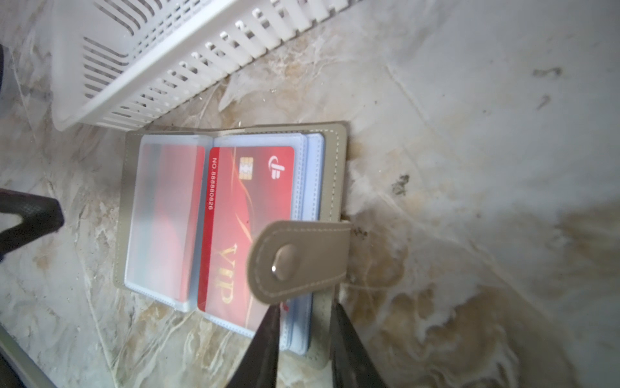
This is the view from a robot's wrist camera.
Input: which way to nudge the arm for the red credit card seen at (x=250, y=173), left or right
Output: Left.
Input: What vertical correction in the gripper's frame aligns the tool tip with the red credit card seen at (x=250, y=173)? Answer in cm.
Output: 4.7 centimeters up.
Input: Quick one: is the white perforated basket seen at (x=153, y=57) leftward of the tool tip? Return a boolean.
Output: True
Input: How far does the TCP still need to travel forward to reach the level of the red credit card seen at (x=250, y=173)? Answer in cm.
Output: ~4.0 centimeters.
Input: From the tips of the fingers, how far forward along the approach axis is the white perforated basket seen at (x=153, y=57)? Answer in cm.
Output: ~5.3 centimeters.
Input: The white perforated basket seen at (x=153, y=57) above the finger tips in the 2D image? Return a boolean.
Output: True.
